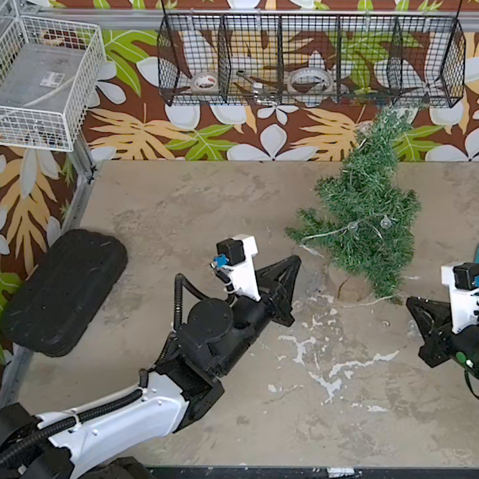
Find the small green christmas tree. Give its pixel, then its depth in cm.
(365, 219), 78.6 cm
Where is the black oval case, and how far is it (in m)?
(55, 305), 0.911 m
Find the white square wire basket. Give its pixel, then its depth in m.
(32, 80), 0.875 m
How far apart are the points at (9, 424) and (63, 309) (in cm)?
48.9
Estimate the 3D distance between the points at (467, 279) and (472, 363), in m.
0.110
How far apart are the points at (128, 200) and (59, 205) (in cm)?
15.7
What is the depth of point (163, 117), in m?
1.165
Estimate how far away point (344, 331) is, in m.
0.955
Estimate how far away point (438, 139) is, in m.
1.214
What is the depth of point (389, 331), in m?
0.955
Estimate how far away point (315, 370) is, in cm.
90.7
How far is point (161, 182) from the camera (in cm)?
120.7
